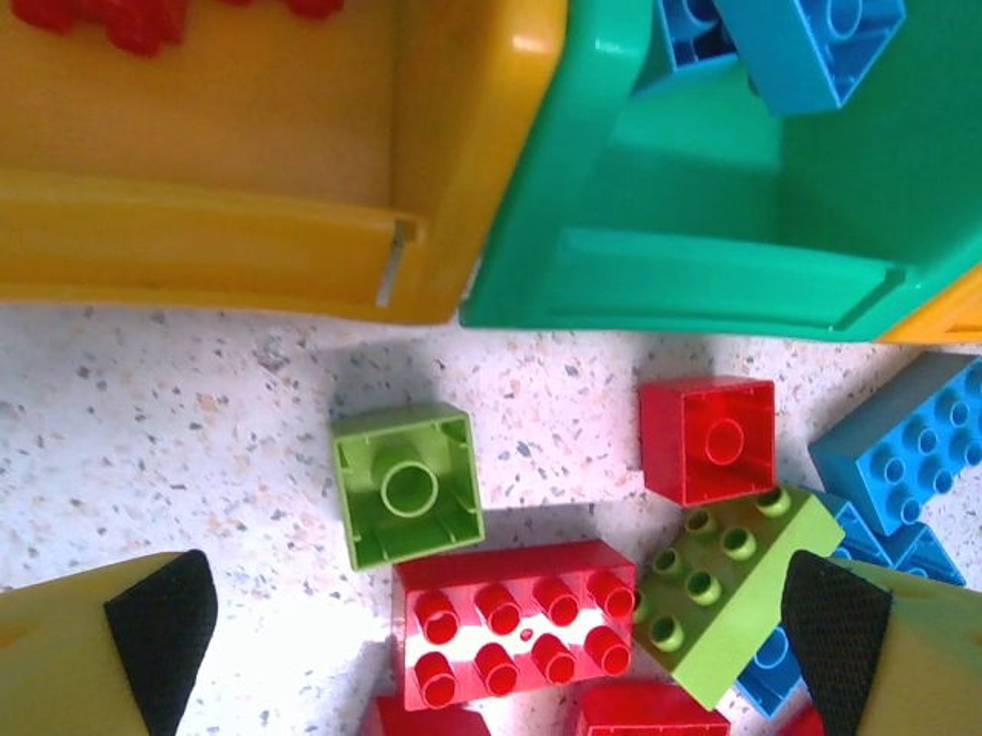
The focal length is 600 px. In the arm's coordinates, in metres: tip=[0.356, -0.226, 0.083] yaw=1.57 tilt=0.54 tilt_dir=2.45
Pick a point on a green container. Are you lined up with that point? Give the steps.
Green container: pixel (720, 261)
Spot straight below the gripper: (423, 499)
Gap right in the image ≈ 0.063 m
Gap up in the image ≈ 0.055 m
Image right, in the arm's axes = (cos(yaw), sin(yaw)) = (cos(1.57), sin(1.57)) = (0.001, 1.000)
Image up, in the arm's axes = (-sin(yaw), cos(yaw)) = (-1.000, 0.001)
Move = gap right × image right + gap up × image up = 0.063 × (0.001, 1.000) + 0.055 × (-1.000, 0.001) = (-0.055, 0.063) m
Target = tip + move = (0.356, -0.226) + (-0.055, 0.063) = (0.301, -0.163) m
Distance to move = √((-0.055)² + 0.063²) = 0.084 m
Lined up (within 0.02 m)? 0.084 ≥ 0.02, so no
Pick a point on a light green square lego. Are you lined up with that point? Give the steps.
Light green square lego: pixel (407, 488)
Spot straight below the gripper: (423, 499)
Gap right in the image ≈ -0.002 m
Gap up in the image ≈ 0.001 m
Image right, in the arm's axes = (cos(yaw), sin(yaw)) = (cos(1.57), sin(1.57)) = (0.001, 1.000)
Image up, in the arm's axes = (-sin(yaw), cos(yaw)) = (-1.000, 0.001)
Move = gap right × image right + gap up × image up = -0.002 × (0.001, 1.000) + 0.001 × (-1.000, 0.001) = (-0.001, -0.002) m
Target = tip + move = (0.356, -0.226) + (-0.001, -0.002) = (0.355, -0.228) m
Distance to move = √((-0.001)² + (-0.002)²) = 0.002 m
Lined up (within 0.02 m)? 0.002 < 0.02, so yes
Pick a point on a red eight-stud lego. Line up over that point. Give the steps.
Red eight-stud lego: pixel (514, 621)
Spot straight below the gripper: (423, 499)
Gap right in the image ≈ 0.022 m
Gap up in the image ≈ -0.033 m
Image right, in the arm's axes = (cos(yaw), sin(yaw)) = (cos(1.57), sin(1.57)) = (0.001, 1.000)
Image up, in the arm's axes = (-sin(yaw), cos(yaw)) = (-1.000, 0.001)
Move = gap right × image right + gap up × image up = 0.022 × (0.001, 1.000) + (-0.033) × (-1.000, 0.001) = (0.033, 0.022) m
Target = tip + move = (0.356, -0.226) + (0.033, 0.022) = (0.389, -0.204) m
Distance to move = √(0.033² + 0.022²) = 0.040 m
Already lined up (within 0.02 m)? 0.040 ≥ 0.02, so no
